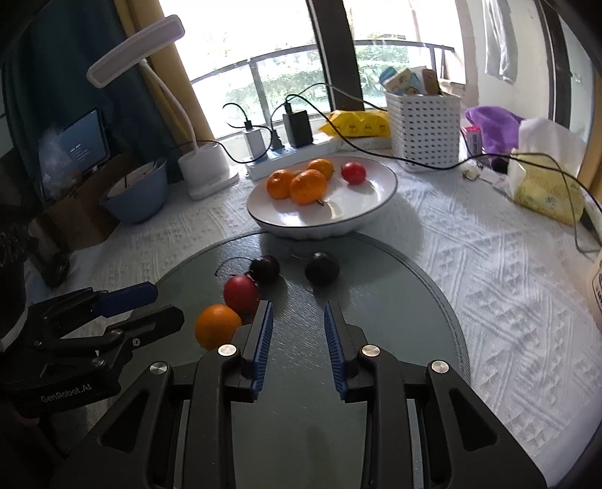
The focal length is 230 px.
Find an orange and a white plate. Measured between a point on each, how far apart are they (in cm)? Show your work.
Orange: pixel (308, 187), depth ≈ 25.0 cm
White plate: pixel (352, 206), depth ≈ 25.3 cm
Offset across the image ≈ 5.4 cm
Depth offset = 25.3 - 25.0 = 0.3 cm
Distance = √(offset across the image² + depth offset²) = √(5.4² + 0.3²) = 5.4 cm
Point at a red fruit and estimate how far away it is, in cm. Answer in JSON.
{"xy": [352, 172], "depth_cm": 28.0}
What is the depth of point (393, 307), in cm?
15.8
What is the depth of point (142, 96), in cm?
31.8
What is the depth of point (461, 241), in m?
0.18
